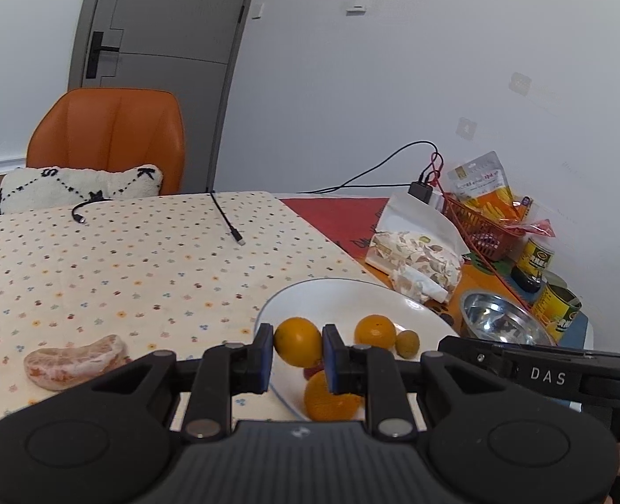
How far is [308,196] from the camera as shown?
0.706 metres

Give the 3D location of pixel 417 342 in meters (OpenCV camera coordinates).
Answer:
(0.107, 0.089, 0.304)

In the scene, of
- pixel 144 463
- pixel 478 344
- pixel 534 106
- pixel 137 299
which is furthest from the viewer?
pixel 534 106

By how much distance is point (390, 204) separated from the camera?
0.442 metres

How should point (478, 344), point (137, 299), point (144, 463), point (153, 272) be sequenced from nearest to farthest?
point (144, 463) < point (478, 344) < point (137, 299) < point (153, 272)

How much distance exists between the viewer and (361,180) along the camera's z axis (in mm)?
1065

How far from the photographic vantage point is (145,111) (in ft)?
2.476

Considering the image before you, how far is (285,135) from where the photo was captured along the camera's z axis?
1326 millimetres

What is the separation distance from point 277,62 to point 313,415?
4.825ft

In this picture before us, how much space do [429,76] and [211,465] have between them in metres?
1.010

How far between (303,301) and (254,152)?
133.4 cm

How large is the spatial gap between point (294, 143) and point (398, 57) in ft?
1.863

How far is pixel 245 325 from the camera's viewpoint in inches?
11.99

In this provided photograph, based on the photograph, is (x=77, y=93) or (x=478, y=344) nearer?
(x=478, y=344)

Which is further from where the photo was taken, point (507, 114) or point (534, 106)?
point (507, 114)

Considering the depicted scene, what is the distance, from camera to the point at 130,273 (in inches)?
12.65

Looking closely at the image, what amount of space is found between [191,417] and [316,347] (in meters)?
0.086

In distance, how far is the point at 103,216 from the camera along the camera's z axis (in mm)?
410

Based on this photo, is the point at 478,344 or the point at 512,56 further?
the point at 512,56

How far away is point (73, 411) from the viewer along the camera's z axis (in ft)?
0.173

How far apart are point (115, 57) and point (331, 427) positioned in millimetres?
1719

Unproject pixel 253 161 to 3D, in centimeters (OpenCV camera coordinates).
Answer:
(-27.0, -43.5, 153.3)

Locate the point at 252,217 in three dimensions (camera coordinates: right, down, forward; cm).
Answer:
(-9.2, -5.6, 52.6)
